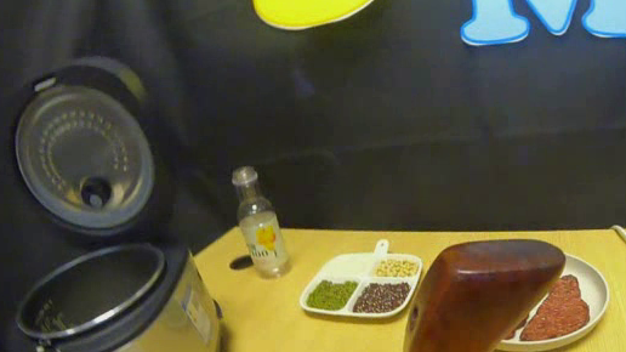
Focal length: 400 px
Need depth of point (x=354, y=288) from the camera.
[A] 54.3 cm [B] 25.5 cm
A

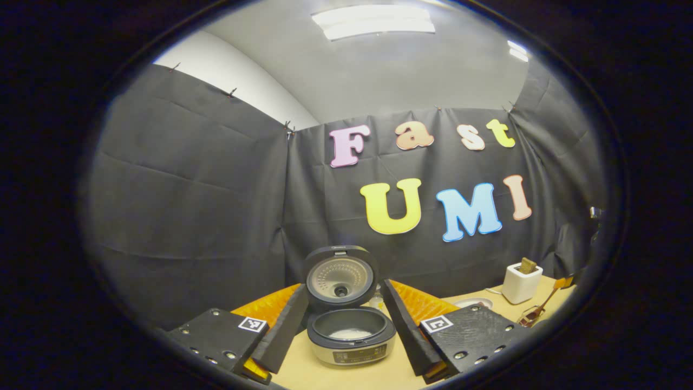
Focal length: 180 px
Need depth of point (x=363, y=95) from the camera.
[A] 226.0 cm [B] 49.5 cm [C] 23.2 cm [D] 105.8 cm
A

